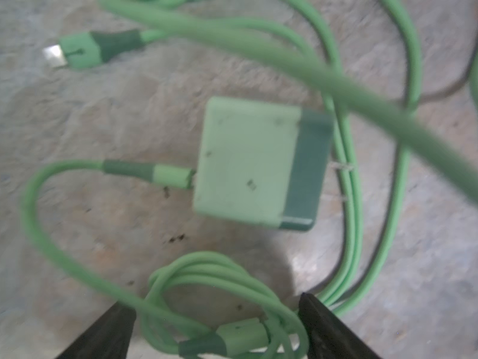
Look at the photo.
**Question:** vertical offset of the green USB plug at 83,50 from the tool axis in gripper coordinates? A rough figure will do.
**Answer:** 10 centimeters up

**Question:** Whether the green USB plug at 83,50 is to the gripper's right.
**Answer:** No

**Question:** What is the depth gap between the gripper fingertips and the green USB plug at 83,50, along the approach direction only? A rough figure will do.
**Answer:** 4 centimeters

